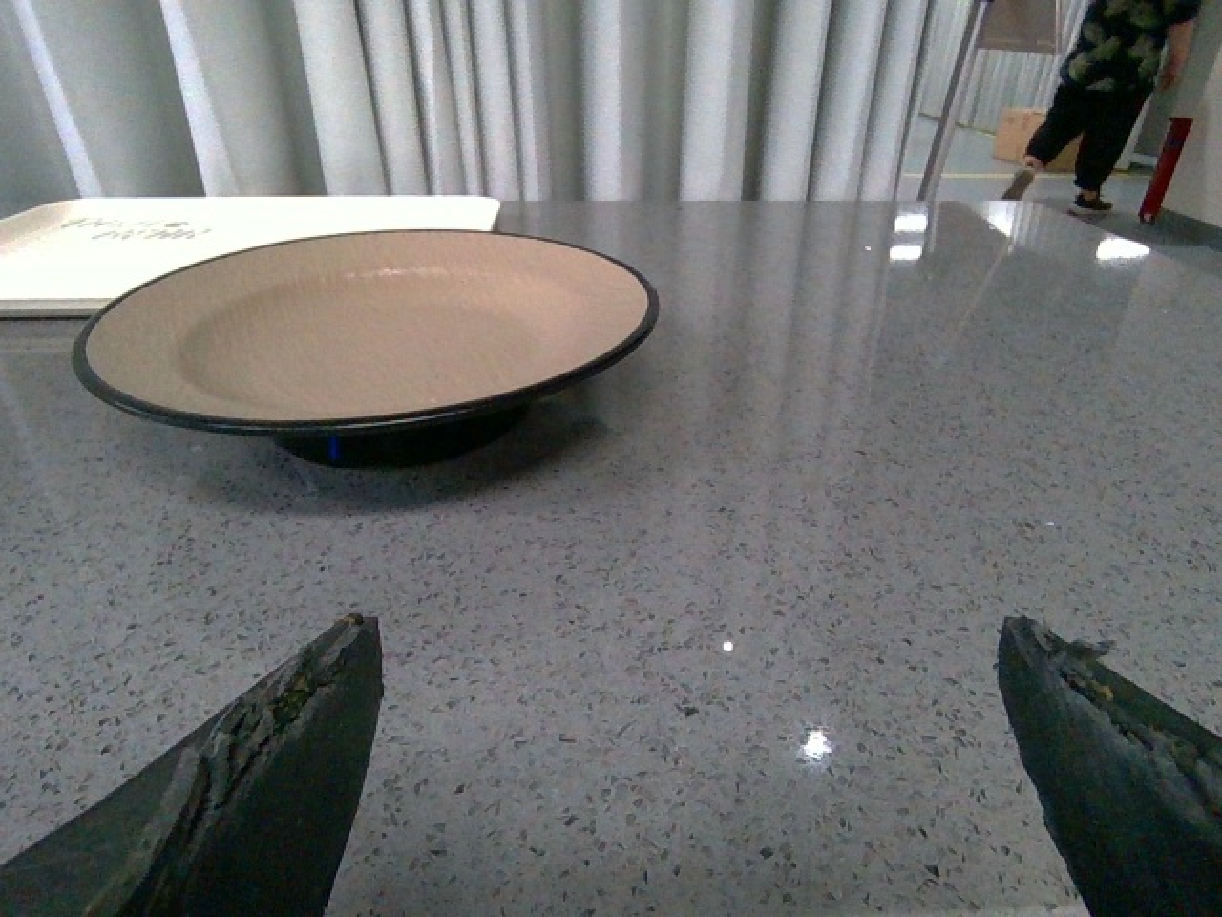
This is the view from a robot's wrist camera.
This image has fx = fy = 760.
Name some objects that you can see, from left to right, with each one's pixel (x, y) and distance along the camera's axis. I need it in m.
1. white rectangular board: [63, 258], 0.534 m
2. brown oval plate: [350, 333], 0.364 m

